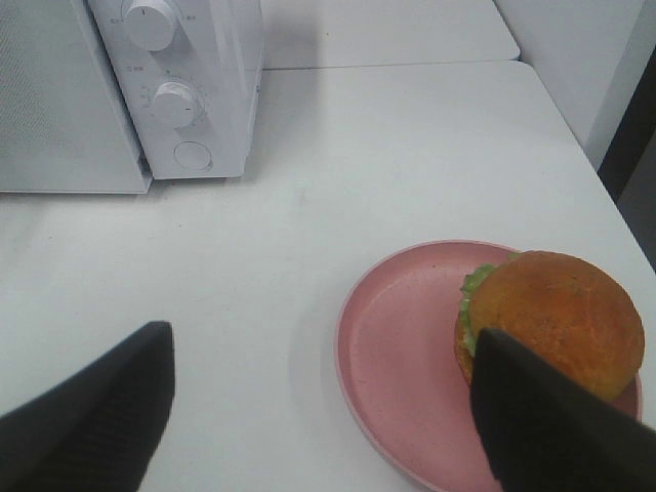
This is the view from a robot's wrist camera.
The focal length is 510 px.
[request] my fingertips and the round pink plate near (400, 358), less than 10 cm apart?
A: No B: Yes
[reply] A
[request] How should I move, left or right, to get my gripper in line with the burger near (558, 318)?
A: left B: right
[reply] B
[request] Does the TCP fall short of the burger near (558, 318) after 20 cm along its heading?
A: No B: Yes
[reply] A
